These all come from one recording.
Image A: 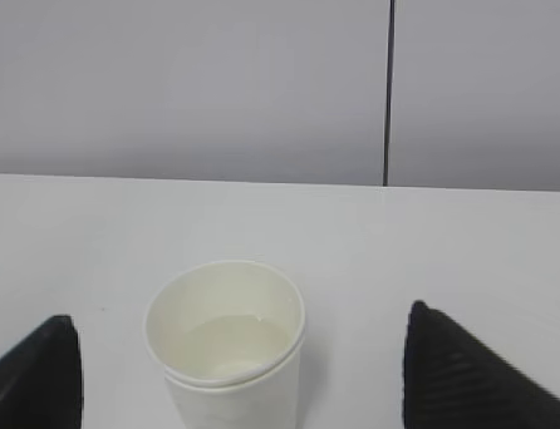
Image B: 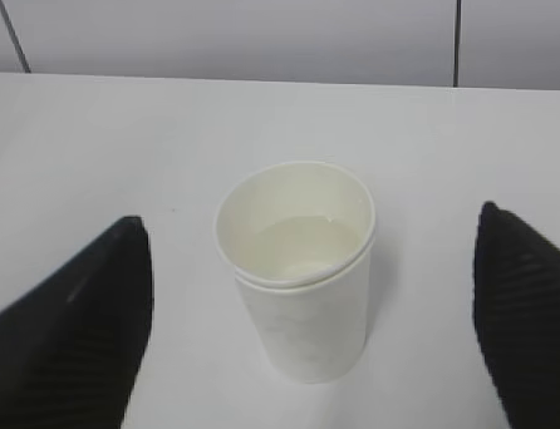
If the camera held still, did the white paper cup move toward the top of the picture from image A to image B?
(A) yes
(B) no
(A)
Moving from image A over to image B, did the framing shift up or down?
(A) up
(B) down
(B)
